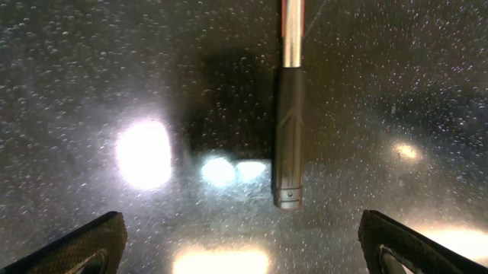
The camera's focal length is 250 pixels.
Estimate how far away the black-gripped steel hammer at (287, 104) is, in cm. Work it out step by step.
True size ≈ 1.4 cm
Opposite edges: (276, 104), (303, 104)
Apparent size = 303 − 276 = 27 px
Distance = focal length × true size / apparent size = 250 × 1.4 / 27 = 13.0 cm
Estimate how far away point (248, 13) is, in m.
0.128
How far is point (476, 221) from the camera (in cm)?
16.6
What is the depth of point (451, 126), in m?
0.149
